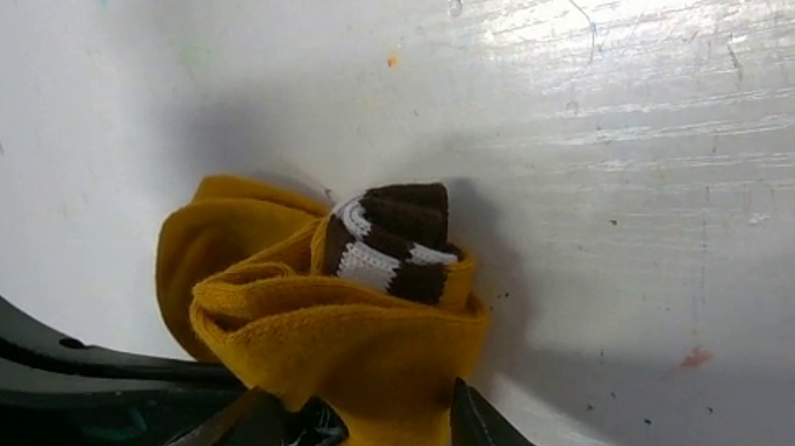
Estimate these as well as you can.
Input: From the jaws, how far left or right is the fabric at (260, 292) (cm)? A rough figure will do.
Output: 2 to the left
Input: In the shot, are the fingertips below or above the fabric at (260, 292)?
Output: below
